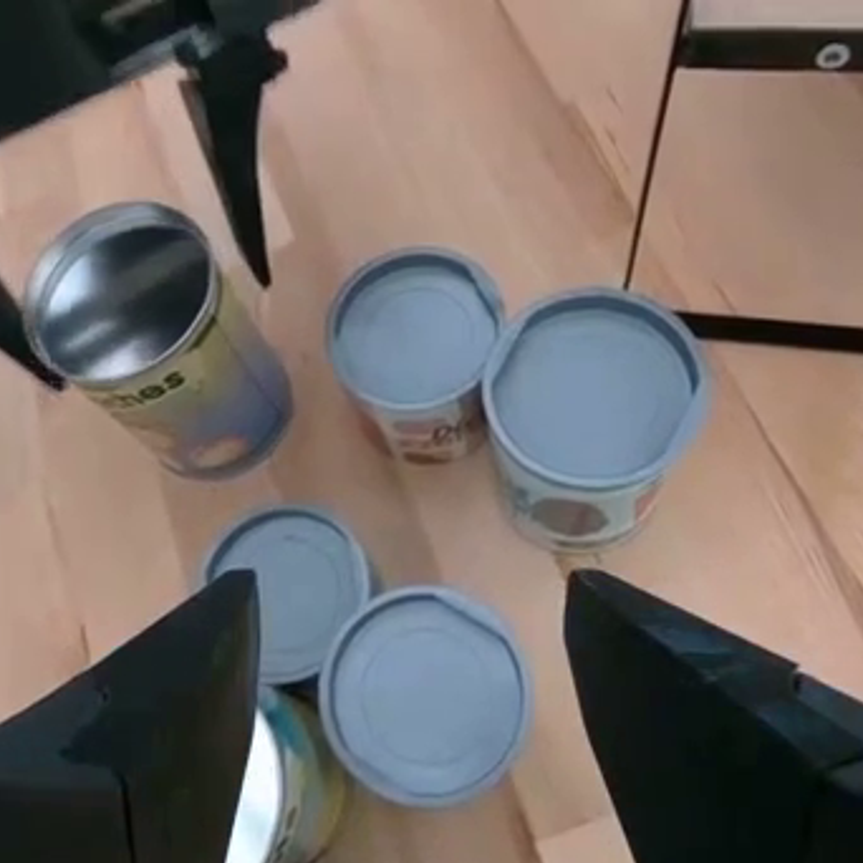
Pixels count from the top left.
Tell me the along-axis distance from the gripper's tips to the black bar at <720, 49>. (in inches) 5.1 inches
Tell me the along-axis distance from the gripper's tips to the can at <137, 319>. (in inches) 6.5 inches
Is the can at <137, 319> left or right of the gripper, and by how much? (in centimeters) left 7.8 centimeters
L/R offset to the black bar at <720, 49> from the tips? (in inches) right 3.2 inches
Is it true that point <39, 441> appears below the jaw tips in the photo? no
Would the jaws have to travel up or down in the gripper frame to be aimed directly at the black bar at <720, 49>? up
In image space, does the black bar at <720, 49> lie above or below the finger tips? above
